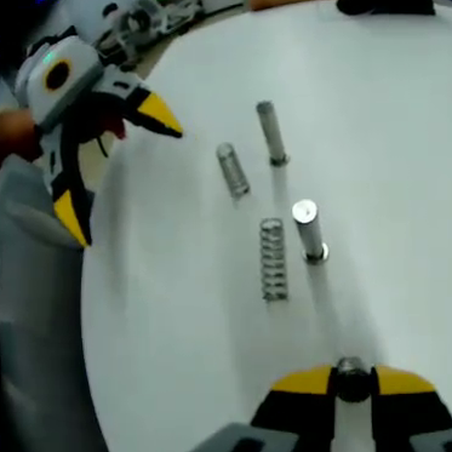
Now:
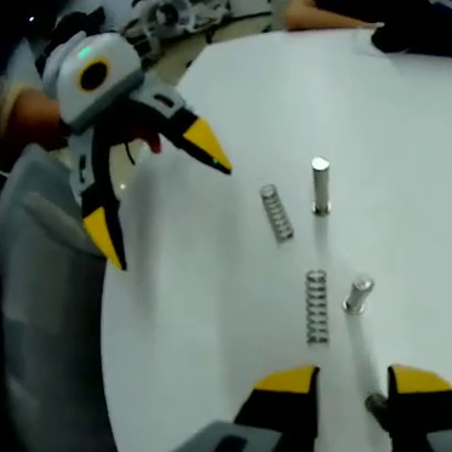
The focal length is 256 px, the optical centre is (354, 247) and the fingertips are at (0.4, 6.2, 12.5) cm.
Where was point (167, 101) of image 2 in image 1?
[124, 84]
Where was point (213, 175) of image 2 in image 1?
[175, 148]
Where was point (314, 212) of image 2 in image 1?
[271, 164]
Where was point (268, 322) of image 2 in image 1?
[225, 283]
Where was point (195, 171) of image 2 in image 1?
[161, 149]
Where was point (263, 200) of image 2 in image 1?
[220, 161]
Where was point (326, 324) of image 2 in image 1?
[284, 278]
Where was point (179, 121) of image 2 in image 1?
[134, 99]
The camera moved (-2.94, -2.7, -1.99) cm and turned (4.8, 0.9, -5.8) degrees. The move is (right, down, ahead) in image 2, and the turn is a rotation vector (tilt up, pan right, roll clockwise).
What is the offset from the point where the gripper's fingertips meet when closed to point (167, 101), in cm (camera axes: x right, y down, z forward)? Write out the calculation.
Same point in image 1: (124, 84)
Lens distortion: too large to triangulate
Depth ≈ 13.2 cm
Right of the camera ≈ -14.3 cm
Down from the camera ≈ -11.2 cm
Offset = (right, down, depth) − fingertips = (-14.3, -11.2, 13.2) − (0.4, 6.2, 12.5) = (-14.7, -17.4, 0.7) cm
Between the fingers? no
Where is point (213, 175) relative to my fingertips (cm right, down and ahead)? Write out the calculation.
Same point in image 1: (175, 148)
Lens distortion: too large to triangulate
Depth ≈ 22.6 cm
Right of the camera ≈ -14.4 cm
Down from the camera ≈ -7.4 cm
Offset = (right, down, depth) − fingertips = (-14.4, -7.4, 22.6) − (0.4, 6.2, 12.5) = (-14.8, -13.6, 10.1) cm
Between the fingers? no
